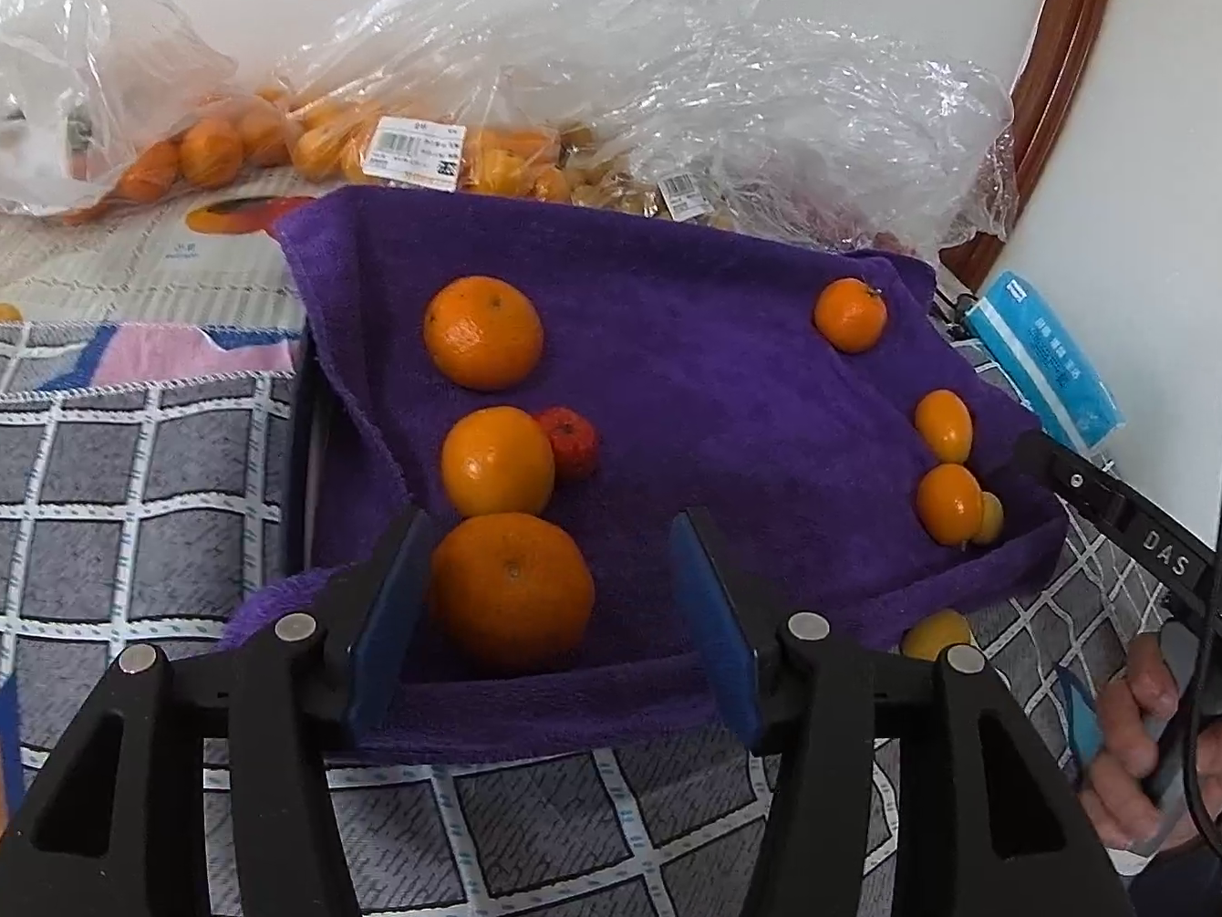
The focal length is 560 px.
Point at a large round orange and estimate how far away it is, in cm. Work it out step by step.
Position in the image: (481, 328)
Edges: (440, 291), (525, 376)
Size in pixels = √((525 − 440)² + (376 − 291)²) = 120 px
Physical size ≈ 4.1 cm
Distance = focal length × physical size ÷ size in pixels = 560 × 4.1 ÷ 120 = 19.1 cm
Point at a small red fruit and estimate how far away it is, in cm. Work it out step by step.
Position in the image: (573, 435)
Edges: (559, 407), (585, 478)
Size in pixels = √((585 − 559)² + (478 − 407)²) = 76 px
Physical size ≈ 2.4 cm
Distance = focal length × physical size ÷ size in pixels = 560 × 2.4 ÷ 76 = 17.7 cm
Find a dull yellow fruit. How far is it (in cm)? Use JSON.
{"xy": [943, 629], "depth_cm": 14.5}
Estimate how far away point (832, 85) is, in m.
0.267
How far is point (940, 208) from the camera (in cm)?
40.6
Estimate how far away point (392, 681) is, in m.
0.078
